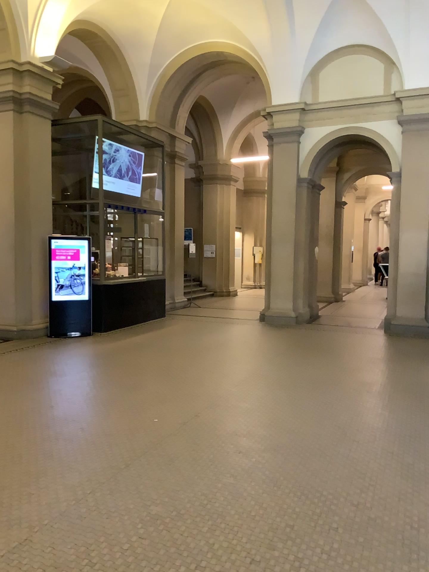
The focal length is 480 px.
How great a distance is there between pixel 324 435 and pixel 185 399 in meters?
1.49

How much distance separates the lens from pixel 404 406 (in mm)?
4641

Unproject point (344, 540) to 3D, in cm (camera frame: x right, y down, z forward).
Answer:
(72, 143, 260)

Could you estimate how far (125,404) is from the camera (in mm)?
4707

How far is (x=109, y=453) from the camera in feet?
11.9

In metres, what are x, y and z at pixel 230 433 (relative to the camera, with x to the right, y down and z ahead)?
(0.14, 1.31, 4.04)

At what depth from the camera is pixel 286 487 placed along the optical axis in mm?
3172

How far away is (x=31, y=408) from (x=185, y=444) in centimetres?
168

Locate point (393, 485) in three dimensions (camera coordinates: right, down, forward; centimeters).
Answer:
(122, 139, 322)

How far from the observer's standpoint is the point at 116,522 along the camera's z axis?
8.98ft

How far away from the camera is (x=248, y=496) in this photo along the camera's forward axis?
3055mm

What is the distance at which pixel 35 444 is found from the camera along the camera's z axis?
12.3ft

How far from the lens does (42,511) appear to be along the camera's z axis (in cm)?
282

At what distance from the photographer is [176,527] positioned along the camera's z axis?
107 inches
